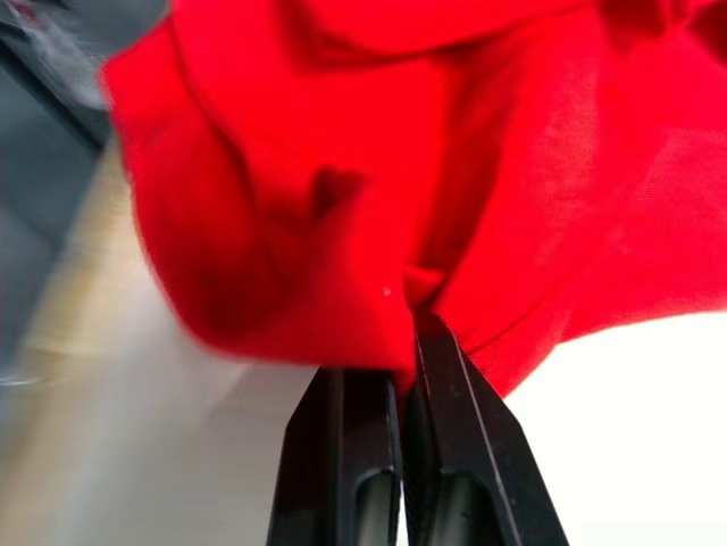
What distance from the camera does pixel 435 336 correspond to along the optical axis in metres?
0.071

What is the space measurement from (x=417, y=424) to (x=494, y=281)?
40 mm

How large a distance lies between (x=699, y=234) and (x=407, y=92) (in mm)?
85

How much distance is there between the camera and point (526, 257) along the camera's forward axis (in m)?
0.095

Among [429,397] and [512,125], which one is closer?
[429,397]

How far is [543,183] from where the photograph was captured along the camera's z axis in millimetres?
98

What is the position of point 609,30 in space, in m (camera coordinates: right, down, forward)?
(0.072, -0.070, 0.129)

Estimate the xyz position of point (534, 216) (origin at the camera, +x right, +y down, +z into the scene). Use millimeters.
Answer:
(37, -12, 96)

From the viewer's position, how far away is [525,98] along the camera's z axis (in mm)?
105

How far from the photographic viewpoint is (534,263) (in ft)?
0.311

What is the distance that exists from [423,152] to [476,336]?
5.0 centimetres

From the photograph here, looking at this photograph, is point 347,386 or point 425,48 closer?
point 347,386

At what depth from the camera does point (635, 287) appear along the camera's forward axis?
107mm

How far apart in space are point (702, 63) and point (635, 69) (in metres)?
0.026

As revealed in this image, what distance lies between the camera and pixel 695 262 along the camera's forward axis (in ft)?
0.366

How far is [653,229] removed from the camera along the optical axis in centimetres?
11.1

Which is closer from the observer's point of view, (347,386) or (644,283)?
(347,386)

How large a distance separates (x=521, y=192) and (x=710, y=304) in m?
0.060

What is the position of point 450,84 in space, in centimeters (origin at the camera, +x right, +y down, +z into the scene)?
(2.3, -5.0, 12.0)

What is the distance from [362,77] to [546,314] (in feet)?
0.259

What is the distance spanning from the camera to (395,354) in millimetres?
67
